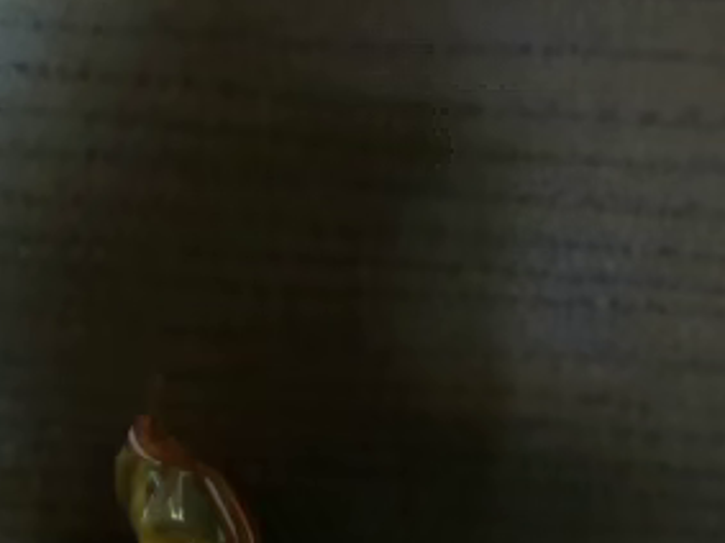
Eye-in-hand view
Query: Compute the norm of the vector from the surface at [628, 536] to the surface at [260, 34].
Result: ~66 millimeters.
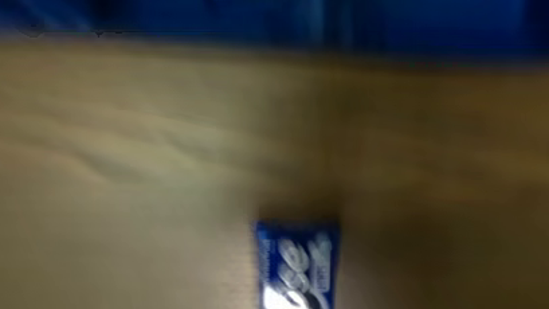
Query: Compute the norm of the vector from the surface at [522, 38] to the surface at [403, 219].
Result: ~92 millimeters.
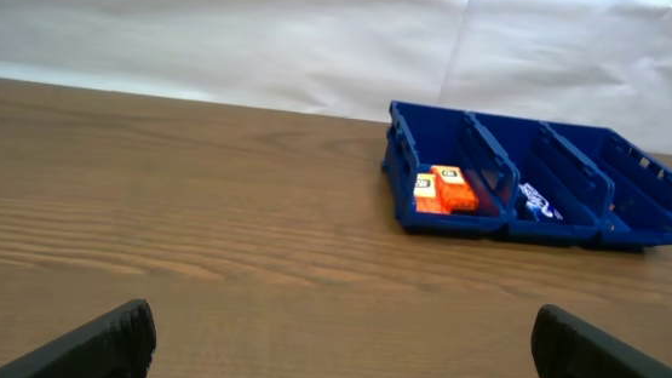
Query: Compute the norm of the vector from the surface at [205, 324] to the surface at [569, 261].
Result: ~349 millimeters.
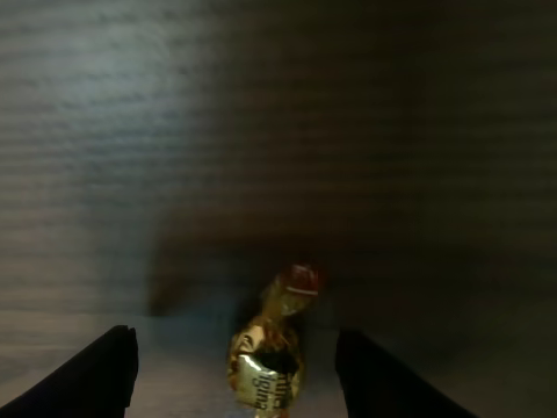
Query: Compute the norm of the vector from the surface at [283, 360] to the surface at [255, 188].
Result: ~43 millimeters.
